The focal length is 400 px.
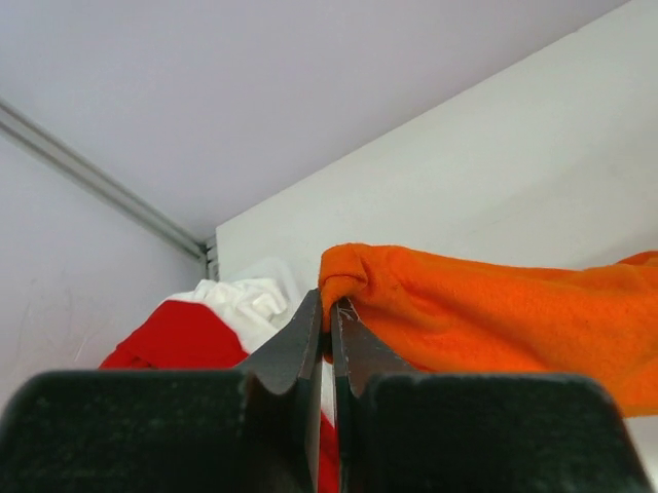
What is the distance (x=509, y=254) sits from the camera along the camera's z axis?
49.9 cm

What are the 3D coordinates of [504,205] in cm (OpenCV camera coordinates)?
(23.0, -6.3, 53.3)

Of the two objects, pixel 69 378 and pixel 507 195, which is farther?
pixel 507 195

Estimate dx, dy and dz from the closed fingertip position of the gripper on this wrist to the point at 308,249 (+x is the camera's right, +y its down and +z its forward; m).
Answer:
(-0.034, -0.023, 0.502)

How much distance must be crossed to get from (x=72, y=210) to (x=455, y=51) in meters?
0.609

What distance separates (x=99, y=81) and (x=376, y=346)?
586 millimetres

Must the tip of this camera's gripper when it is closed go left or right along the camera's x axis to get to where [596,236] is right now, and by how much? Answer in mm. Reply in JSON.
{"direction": "right", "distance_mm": 310}

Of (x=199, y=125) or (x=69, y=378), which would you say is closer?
(x=69, y=378)

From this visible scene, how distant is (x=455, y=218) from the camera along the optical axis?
55.8 centimetres

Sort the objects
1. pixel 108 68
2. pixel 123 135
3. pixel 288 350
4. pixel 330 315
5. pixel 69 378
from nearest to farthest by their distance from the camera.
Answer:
pixel 69 378 → pixel 288 350 → pixel 330 315 → pixel 108 68 → pixel 123 135

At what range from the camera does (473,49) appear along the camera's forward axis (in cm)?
61.0

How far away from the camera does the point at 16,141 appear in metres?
0.529

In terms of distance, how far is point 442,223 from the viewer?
22.16 inches

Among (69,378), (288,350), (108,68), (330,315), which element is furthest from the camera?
(108,68)

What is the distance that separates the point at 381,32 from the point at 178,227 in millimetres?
483

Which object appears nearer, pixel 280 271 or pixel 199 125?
pixel 280 271

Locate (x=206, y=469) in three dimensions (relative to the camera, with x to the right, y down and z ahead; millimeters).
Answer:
(-9, 16, 30)

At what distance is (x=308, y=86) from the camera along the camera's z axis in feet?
1.959

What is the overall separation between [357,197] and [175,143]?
0.296 m

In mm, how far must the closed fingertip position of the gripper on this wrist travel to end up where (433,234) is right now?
439

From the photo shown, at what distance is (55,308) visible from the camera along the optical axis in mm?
479

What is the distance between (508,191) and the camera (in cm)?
54.1

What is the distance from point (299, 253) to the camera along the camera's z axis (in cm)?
65.6

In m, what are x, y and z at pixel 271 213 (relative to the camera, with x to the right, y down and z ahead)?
(-0.107, -0.072, 0.731)

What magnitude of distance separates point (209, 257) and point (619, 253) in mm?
649

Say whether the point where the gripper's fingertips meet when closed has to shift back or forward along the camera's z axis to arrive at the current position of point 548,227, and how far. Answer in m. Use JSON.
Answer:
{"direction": "forward", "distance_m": 0.343}

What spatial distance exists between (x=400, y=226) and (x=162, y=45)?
396 mm
